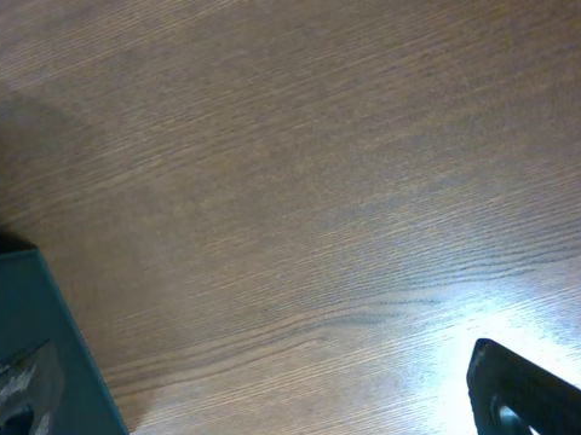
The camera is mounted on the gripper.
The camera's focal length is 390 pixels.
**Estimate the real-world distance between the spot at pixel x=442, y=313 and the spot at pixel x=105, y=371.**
roughly 28.3 cm

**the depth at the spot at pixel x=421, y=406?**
roughly 32.7 cm

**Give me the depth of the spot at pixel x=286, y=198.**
roughly 31.4 cm

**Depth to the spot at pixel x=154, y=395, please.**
roughly 32.6 cm

